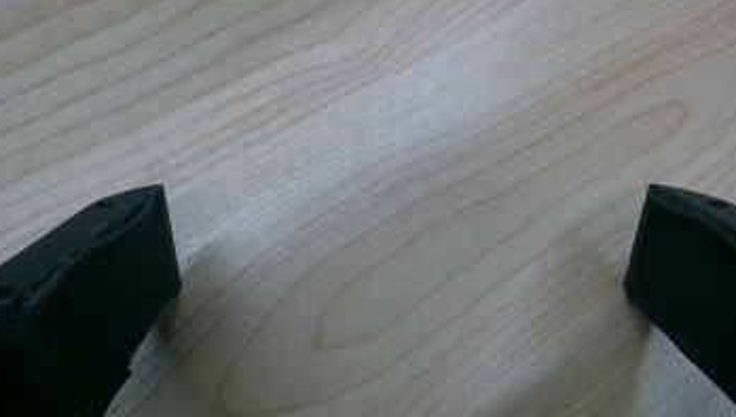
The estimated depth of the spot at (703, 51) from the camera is 13.0 cm.
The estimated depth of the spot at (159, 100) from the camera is 12.0 cm.
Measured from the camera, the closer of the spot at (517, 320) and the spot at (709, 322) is the spot at (709, 322).
